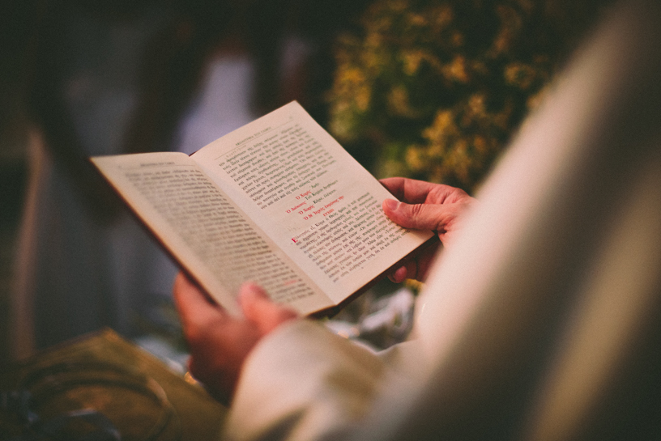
Of the open book at (266,214) and the surface at (648,219), nearest the camera position is the surface at (648,219).
From the lens, the book page at (207,229) is about 321 millimeters away.
A straight line from the surface at (587,155) to the open book at (266,214) would be 232 millimeters long.
